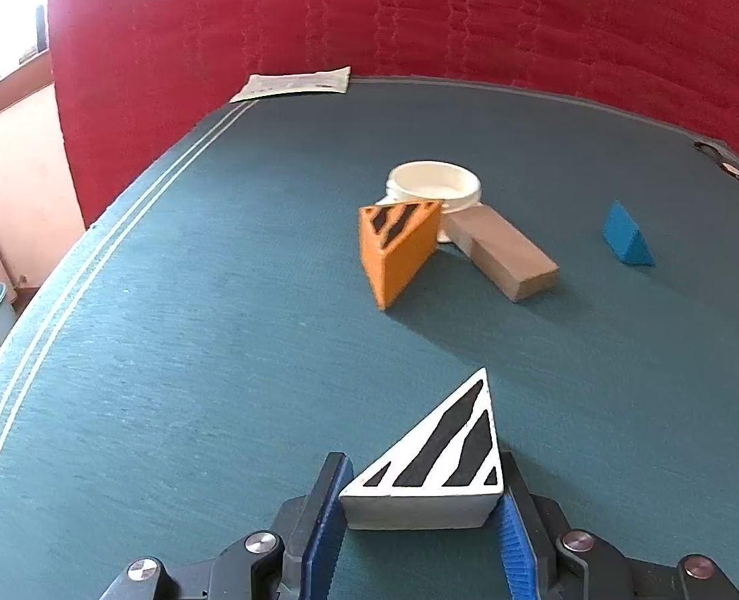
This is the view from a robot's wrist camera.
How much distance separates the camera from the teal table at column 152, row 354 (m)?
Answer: Around 0.169 metres.
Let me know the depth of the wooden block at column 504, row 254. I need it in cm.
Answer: I'd estimate 19.0 centimetres.
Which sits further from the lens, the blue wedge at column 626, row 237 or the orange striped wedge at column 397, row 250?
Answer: The blue wedge sits farther back.
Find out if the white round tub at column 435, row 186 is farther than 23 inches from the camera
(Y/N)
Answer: N
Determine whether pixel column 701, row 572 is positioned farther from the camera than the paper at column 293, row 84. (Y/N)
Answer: N
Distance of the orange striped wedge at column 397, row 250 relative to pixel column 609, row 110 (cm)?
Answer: approx 53.0 centimetres
